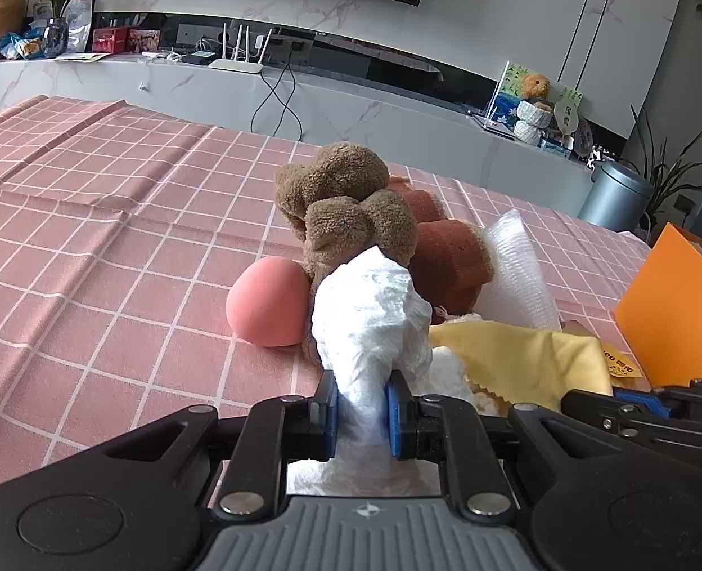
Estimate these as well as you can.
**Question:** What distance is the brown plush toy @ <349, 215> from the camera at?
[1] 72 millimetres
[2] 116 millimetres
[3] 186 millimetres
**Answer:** 3

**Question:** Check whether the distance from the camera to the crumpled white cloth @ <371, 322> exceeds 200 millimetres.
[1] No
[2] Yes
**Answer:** 1

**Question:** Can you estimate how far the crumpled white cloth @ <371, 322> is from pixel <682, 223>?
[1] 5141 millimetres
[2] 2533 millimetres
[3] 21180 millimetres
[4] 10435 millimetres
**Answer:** 2

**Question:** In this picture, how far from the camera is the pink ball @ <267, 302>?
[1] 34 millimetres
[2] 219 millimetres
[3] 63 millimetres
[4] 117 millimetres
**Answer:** 2

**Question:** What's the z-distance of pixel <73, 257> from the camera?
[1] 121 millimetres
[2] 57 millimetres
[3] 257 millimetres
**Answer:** 3

